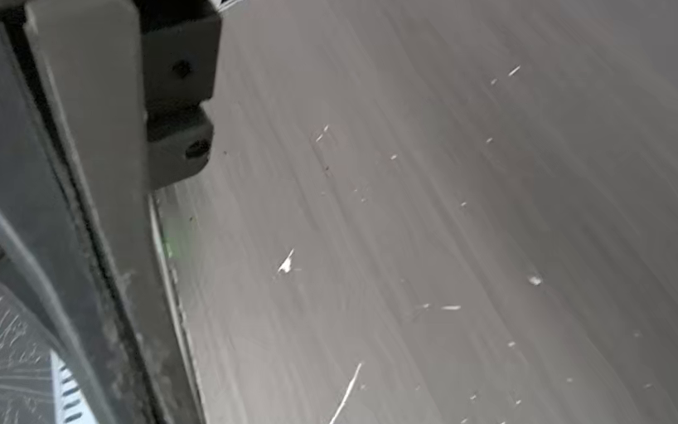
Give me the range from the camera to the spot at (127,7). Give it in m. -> 0.095 meters
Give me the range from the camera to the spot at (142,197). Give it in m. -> 0.088 meters
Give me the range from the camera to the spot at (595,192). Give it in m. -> 0.472 meters
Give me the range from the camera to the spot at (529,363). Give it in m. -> 0.424 meters
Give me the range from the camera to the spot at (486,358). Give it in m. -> 0.428 meters
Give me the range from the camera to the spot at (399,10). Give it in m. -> 0.587 meters
